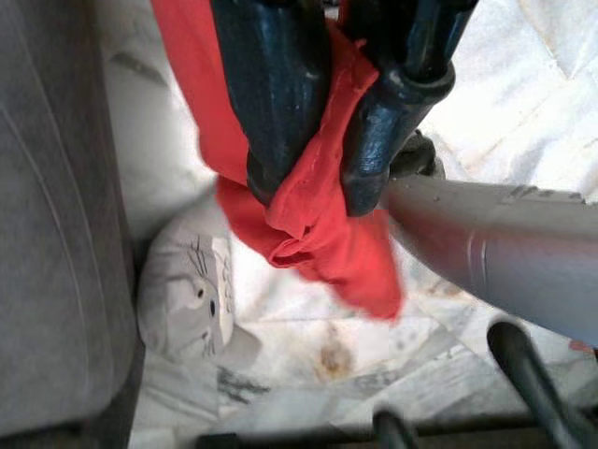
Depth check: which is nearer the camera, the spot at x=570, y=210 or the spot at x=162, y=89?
the spot at x=570, y=210
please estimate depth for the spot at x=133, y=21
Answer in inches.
about 25.0 in
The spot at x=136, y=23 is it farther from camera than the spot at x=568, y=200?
yes
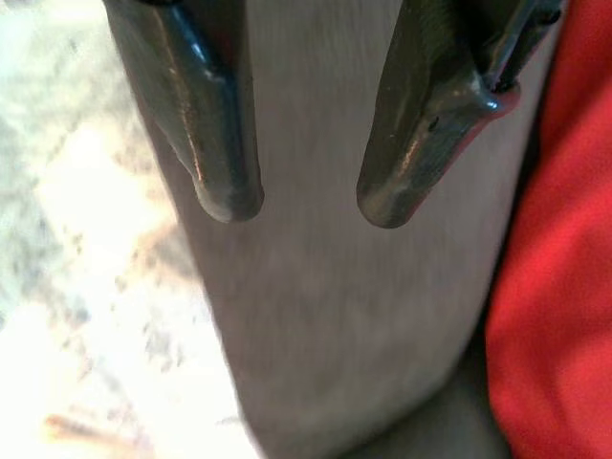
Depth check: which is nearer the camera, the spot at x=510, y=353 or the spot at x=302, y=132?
the spot at x=302, y=132
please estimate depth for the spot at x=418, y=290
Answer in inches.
about 11.4 in
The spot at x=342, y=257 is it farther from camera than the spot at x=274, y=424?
no
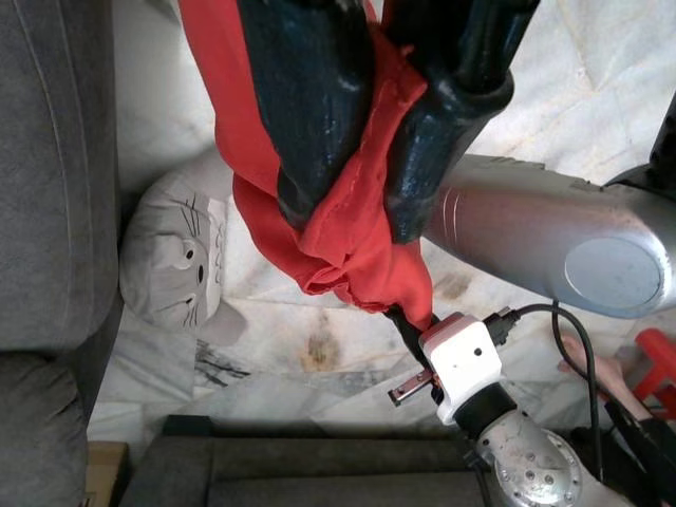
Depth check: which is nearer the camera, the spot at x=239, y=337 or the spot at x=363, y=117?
the spot at x=363, y=117
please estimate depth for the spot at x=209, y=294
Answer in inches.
about 37.1 in
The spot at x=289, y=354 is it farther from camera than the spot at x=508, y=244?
yes
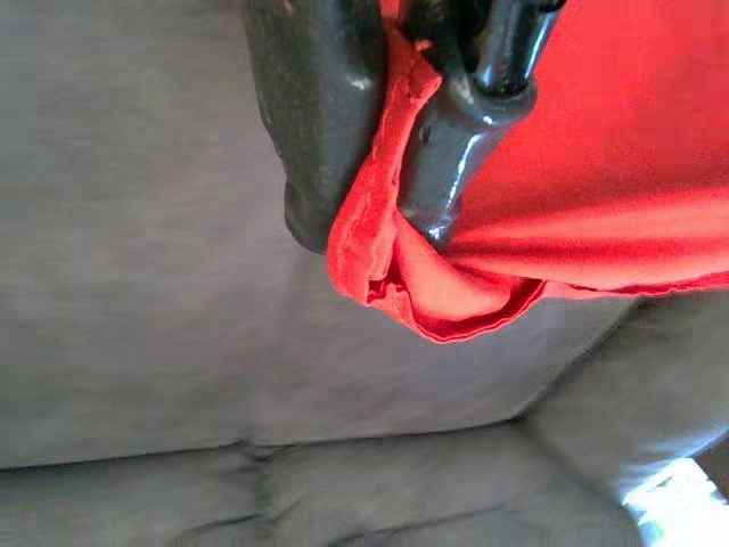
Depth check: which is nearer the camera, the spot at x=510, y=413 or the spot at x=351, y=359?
the spot at x=351, y=359
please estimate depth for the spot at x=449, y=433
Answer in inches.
about 31.4 in
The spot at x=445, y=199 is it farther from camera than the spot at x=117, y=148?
no
